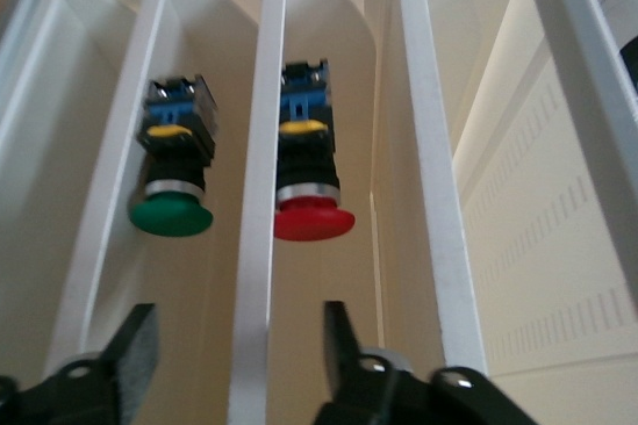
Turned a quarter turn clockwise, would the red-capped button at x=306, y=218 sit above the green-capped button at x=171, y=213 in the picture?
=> no
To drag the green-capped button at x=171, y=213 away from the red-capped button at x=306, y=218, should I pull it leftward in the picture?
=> yes
